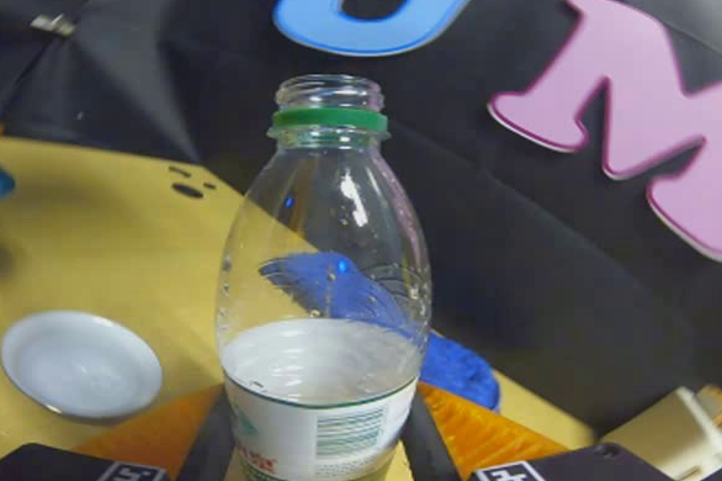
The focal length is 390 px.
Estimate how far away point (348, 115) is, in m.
0.10
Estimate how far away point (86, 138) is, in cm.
60.0
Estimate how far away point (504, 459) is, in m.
0.08
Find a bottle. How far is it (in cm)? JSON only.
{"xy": [325, 279], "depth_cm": 9.8}
